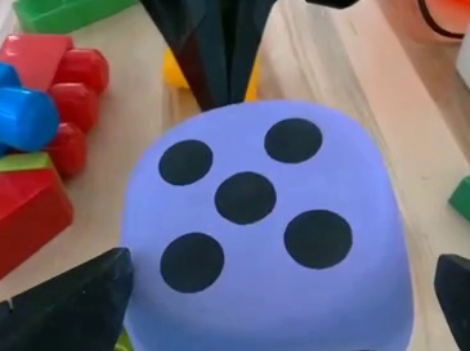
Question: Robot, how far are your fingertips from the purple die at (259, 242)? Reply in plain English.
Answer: The distance from the fingertips to the purple die at (259, 242) is 1 cm.

